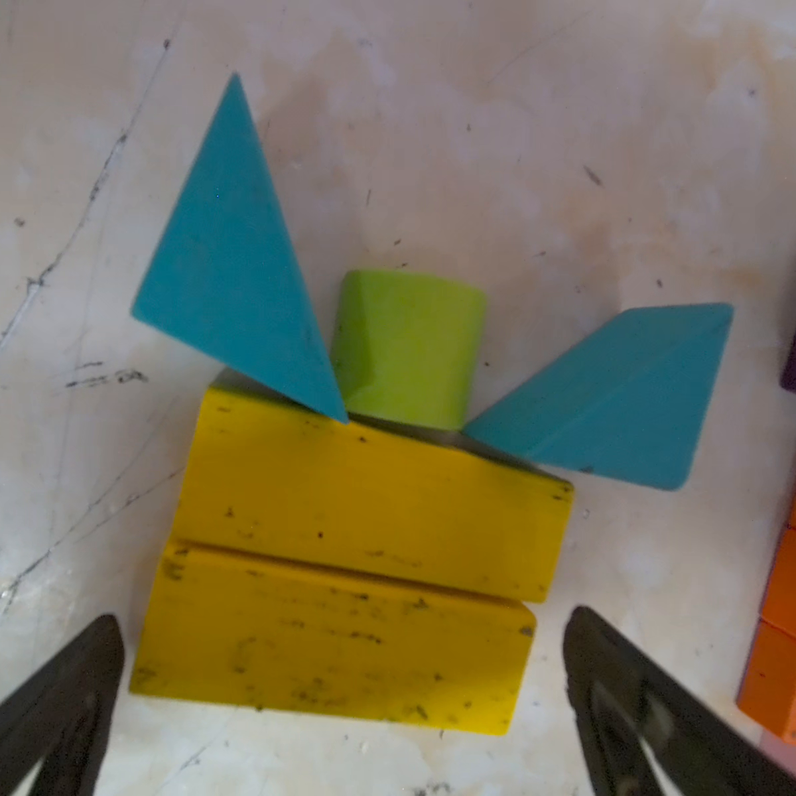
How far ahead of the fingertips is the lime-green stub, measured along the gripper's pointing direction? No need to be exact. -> 3 cm
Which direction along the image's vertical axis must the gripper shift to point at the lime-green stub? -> up
